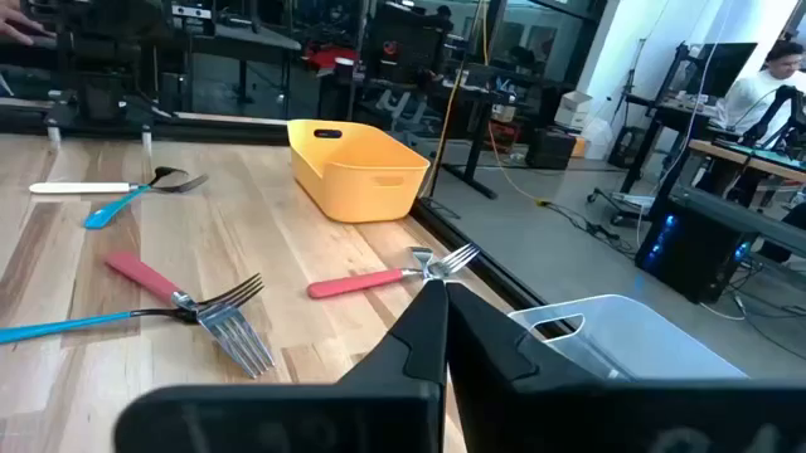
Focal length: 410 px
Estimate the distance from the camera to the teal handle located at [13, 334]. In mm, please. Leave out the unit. 263
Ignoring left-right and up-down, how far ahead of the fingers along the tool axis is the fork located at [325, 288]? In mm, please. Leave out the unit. 233
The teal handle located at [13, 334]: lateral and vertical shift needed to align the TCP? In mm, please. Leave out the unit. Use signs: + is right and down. (-269, 102)
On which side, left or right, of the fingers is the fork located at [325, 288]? left
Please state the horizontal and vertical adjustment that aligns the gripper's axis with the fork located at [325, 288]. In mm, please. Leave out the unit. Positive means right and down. (-89, 128)
